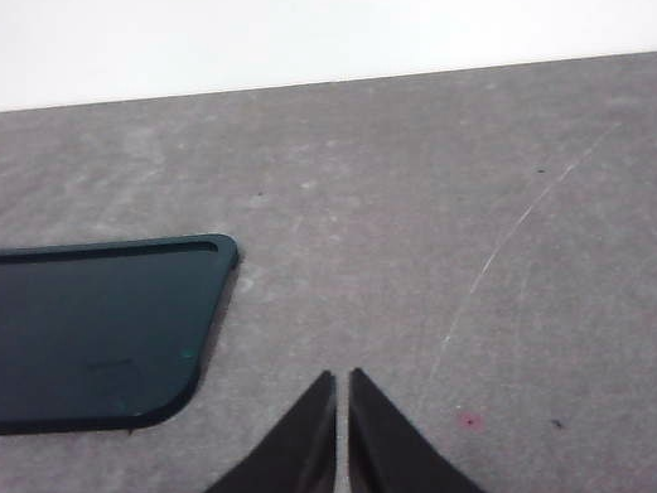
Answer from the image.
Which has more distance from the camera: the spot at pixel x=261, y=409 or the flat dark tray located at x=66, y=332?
The flat dark tray located at x=66, y=332

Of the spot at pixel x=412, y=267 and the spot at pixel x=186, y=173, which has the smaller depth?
The spot at pixel x=412, y=267

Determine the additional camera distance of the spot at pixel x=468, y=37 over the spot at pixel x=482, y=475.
420 millimeters

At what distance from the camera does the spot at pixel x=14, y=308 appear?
363 millimeters

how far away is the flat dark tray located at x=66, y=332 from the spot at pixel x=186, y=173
218 millimeters

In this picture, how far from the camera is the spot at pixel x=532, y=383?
267 millimeters

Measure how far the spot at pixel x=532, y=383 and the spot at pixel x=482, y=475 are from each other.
58 millimeters

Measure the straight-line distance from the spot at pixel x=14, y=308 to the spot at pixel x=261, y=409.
193 millimeters

